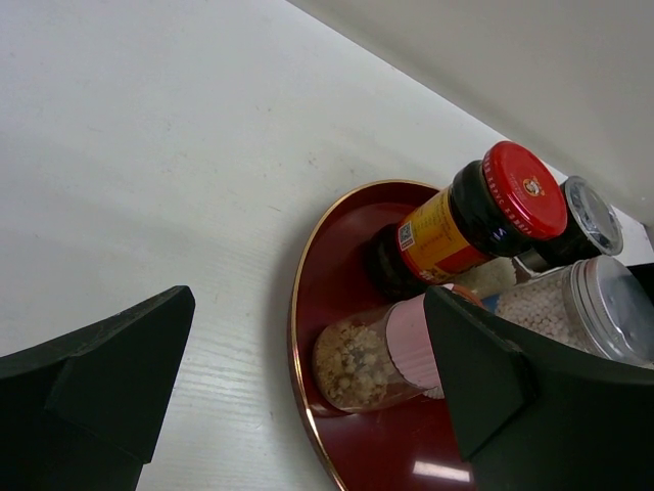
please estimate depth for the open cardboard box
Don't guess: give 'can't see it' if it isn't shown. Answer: can't see it
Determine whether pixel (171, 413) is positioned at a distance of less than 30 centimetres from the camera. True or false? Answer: true
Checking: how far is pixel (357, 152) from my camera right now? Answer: 38.7 centimetres
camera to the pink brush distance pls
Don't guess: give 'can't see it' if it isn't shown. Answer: can't see it
